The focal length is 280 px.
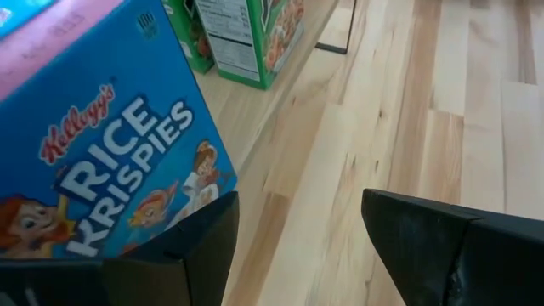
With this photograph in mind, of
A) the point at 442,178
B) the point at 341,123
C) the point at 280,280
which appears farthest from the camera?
the point at 341,123

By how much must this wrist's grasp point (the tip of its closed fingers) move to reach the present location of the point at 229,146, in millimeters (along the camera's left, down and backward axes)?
(40, -25, -76)

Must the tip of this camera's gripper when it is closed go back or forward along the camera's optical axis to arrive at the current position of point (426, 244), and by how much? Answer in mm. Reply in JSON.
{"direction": "back", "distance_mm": 42}

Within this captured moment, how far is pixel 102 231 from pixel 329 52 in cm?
43.2

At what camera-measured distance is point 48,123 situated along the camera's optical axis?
0.062 metres

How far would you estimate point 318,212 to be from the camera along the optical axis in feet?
1.023

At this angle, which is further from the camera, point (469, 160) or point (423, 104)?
point (423, 104)

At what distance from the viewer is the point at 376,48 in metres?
0.441

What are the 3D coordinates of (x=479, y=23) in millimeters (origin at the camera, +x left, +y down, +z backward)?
(-342, -221, -453)

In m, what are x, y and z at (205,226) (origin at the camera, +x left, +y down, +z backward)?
(0.019, 0.019, -0.074)

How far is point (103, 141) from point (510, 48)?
0.558m

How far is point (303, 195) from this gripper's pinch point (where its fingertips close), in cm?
21.6

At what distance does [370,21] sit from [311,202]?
35.1 cm

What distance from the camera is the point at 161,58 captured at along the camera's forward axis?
84mm

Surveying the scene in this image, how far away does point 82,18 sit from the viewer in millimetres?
63

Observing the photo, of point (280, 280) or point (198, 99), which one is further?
point (280, 280)

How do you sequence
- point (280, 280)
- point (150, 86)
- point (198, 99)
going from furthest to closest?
point (280, 280), point (198, 99), point (150, 86)

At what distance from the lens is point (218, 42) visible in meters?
0.186

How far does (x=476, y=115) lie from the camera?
36.2cm

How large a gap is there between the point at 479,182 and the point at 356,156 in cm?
14.1

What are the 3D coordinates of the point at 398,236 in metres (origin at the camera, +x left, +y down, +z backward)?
(-0.036, 0.024, -0.080)

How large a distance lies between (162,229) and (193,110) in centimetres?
5.2

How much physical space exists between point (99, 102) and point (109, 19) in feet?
0.068

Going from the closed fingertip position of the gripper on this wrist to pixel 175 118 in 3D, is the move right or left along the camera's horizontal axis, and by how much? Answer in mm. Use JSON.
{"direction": "left", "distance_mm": 46}

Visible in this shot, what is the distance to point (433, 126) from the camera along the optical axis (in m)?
0.359

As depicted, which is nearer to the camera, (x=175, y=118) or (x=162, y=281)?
(x=162, y=281)

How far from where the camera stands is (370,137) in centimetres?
35.7
